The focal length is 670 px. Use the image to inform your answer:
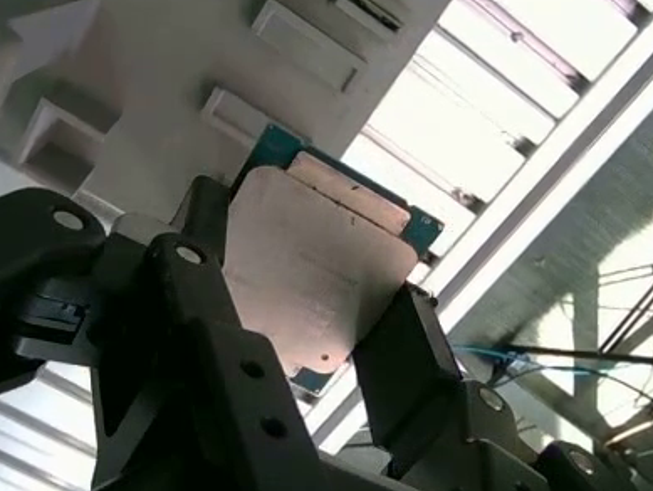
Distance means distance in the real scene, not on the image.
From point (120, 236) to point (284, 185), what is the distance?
3.7cm

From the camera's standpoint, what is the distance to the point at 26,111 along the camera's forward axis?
1.094ft

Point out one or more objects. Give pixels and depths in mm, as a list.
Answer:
- cpu [324,273]: 149 mm

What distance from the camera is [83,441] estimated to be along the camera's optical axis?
1.402 feet

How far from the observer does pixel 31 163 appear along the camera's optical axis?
0.309 metres

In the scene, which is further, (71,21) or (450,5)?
(450,5)

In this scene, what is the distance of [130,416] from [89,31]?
0.273 meters

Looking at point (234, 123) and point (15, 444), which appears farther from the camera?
point (15, 444)

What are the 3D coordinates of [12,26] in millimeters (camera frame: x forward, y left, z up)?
(208, 100, 70)

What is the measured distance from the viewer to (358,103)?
34.6 cm

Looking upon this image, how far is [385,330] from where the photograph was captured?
15.3 cm

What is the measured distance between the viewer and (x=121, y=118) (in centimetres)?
33.8

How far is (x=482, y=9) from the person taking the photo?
1.122 feet

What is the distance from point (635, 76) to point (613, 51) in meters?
0.018

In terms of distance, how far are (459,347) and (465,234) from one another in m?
1.024

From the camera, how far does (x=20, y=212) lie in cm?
10.2

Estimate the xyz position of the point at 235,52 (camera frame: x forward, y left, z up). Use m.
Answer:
(0.331, 0.045, 0.094)

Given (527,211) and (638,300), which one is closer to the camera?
(527,211)
